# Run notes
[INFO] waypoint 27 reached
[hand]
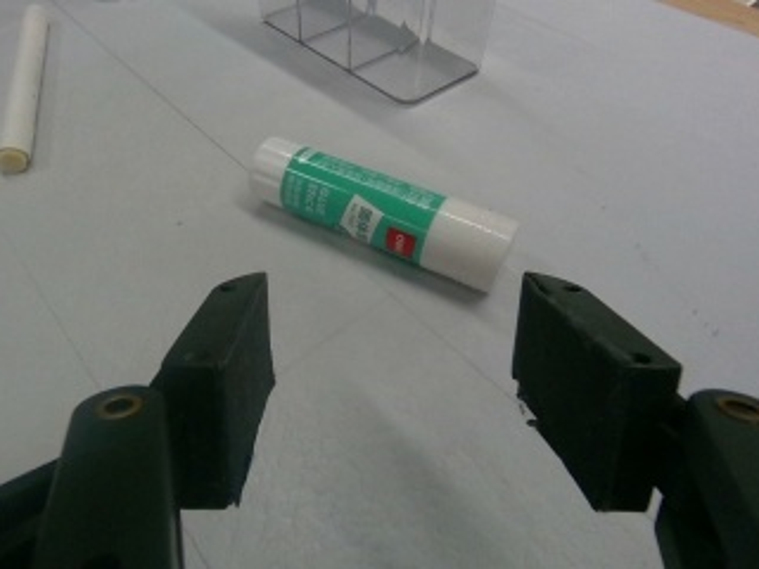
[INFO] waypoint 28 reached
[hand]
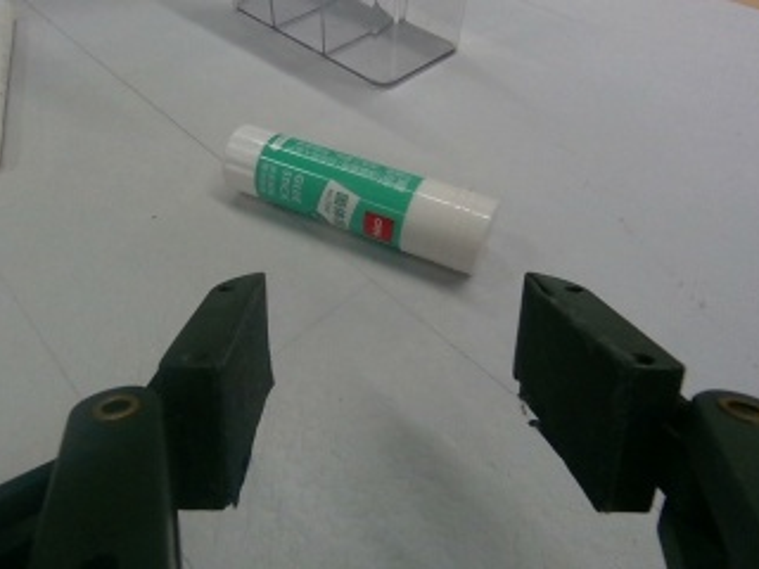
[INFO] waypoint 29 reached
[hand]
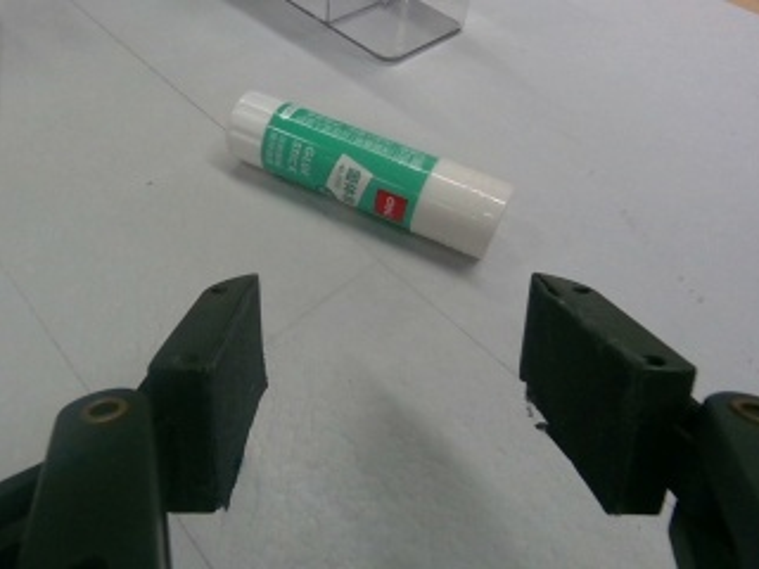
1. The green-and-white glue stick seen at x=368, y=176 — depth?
6.4 inches
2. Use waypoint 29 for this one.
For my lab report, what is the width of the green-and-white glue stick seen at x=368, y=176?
0.9 inches
